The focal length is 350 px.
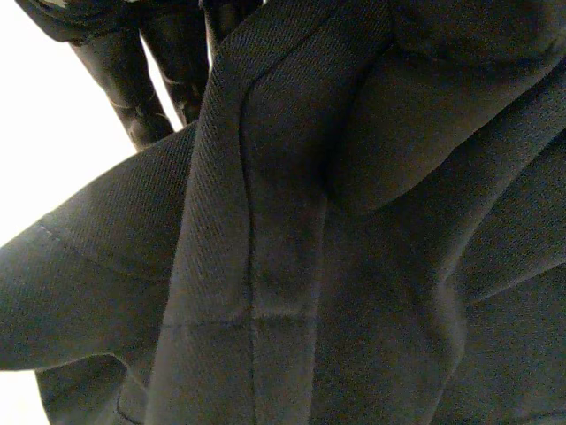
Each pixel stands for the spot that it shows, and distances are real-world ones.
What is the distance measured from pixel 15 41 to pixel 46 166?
262 millimetres

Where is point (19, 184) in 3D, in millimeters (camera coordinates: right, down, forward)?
(-414, -48, 537)

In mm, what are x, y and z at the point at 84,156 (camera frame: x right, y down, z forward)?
(-325, -96, 561)

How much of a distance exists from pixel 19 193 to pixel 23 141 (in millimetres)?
92

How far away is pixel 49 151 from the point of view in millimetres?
558

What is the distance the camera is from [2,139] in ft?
1.829

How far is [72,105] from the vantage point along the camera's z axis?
587 millimetres

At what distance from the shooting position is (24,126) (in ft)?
1.863

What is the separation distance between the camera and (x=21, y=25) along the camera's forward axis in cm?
62.7

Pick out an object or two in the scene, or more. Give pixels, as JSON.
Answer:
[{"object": "black garment", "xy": [354, 249]}]

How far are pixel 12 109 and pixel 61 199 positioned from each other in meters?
0.188

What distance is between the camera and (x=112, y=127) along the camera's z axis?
0.581 m

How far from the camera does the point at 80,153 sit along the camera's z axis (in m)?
0.562

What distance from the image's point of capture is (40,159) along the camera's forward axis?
1.814 feet

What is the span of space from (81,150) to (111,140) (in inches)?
1.95
